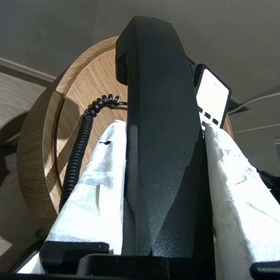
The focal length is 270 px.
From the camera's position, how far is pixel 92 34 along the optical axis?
0.624 metres

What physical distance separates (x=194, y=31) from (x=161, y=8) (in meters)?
0.098

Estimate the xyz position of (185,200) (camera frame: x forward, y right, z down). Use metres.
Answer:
(0.097, 0.017, 0.022)

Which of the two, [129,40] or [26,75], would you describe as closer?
[129,40]

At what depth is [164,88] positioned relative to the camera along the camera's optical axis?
12.7cm

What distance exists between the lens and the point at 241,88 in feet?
2.667

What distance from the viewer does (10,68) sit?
32.35 inches

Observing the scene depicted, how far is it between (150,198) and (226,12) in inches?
20.56

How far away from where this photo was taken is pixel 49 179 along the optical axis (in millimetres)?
331

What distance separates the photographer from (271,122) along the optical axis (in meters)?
1.079

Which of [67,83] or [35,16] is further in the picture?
[35,16]

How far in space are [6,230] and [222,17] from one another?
2.701ft

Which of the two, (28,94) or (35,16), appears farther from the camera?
(28,94)

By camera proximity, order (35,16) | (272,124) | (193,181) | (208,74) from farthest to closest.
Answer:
1. (272,124)
2. (35,16)
3. (208,74)
4. (193,181)

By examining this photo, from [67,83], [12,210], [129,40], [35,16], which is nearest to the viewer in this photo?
[129,40]

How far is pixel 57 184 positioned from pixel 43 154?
4.1cm

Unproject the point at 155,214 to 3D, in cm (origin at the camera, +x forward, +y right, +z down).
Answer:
(9.1, 0.5, 2.5)

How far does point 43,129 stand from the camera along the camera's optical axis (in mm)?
337

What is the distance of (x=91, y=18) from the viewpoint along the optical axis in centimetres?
56.8

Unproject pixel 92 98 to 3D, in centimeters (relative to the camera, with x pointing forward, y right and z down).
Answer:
(39.6, -6.9, -6.1)

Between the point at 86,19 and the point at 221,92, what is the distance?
1.058 feet

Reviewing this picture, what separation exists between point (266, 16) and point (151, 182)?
0.544 meters

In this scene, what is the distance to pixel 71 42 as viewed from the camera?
2.164 feet
